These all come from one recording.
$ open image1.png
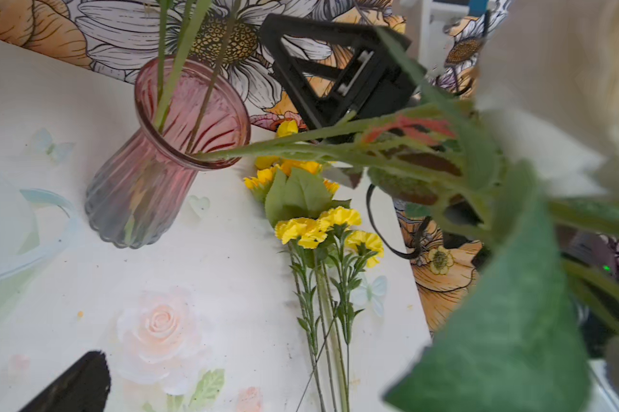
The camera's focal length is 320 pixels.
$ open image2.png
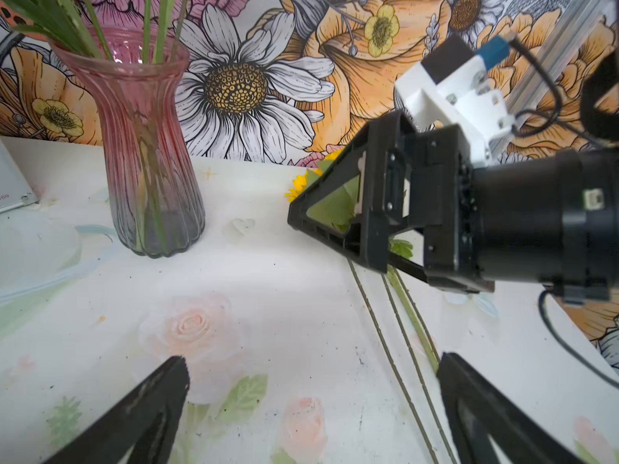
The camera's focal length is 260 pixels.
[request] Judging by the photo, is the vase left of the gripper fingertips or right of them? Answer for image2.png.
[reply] left
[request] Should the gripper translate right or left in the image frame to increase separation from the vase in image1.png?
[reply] right
